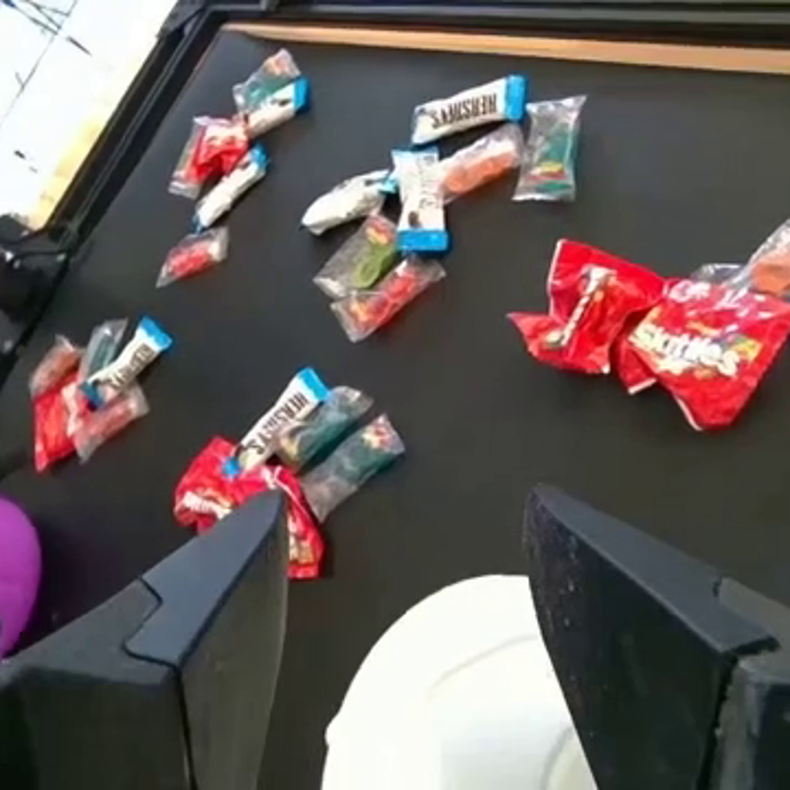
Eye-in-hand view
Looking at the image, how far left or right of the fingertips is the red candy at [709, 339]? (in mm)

160 mm right

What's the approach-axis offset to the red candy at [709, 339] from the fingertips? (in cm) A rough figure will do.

23 cm

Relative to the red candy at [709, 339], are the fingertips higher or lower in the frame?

lower

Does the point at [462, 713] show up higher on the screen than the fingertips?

no

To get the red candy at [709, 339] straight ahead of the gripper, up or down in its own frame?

down

